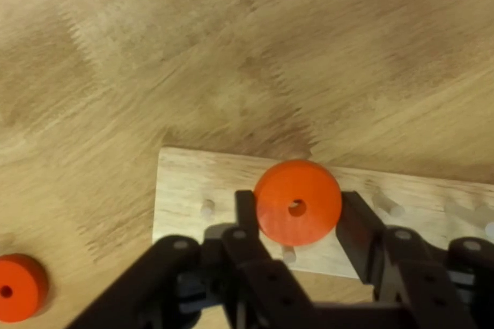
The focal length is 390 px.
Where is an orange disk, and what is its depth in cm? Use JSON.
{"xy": [298, 195], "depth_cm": 15.9}
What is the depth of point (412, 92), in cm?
19.0
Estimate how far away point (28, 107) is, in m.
0.207
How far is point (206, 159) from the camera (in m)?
0.202
